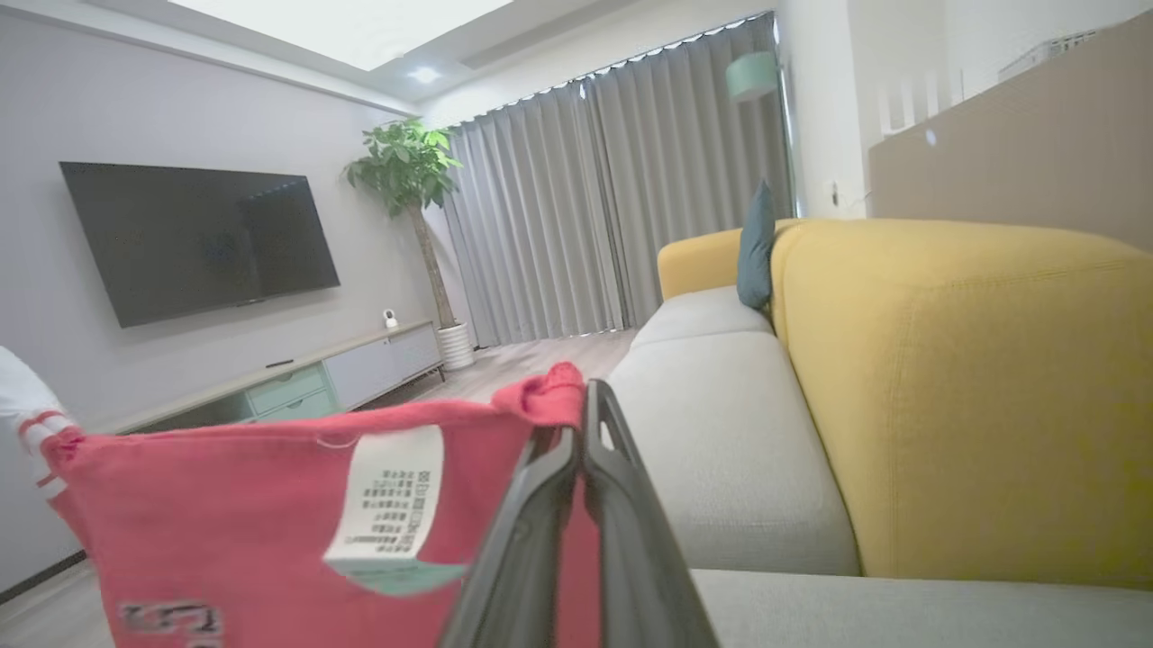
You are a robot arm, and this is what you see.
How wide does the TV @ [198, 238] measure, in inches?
Side to side, the width of the TV @ [198, 238] is about 29.5 inches.
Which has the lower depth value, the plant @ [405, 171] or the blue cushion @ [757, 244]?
Of the plant @ [405, 171] and the blue cushion @ [757, 244], the shallower in depth is the blue cushion.
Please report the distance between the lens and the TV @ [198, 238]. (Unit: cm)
Along the camera's viewing axis, the TV @ [198, 238] is 223.5 centimetres out.
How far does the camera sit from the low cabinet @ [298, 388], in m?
From the viewpoint of this photo, the low cabinet @ [298, 388] is 2.364 metres away.
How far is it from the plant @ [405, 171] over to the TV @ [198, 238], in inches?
A string stretched from the plant @ [405, 171] to the TV @ [198, 238] would measure 59.4 inches.
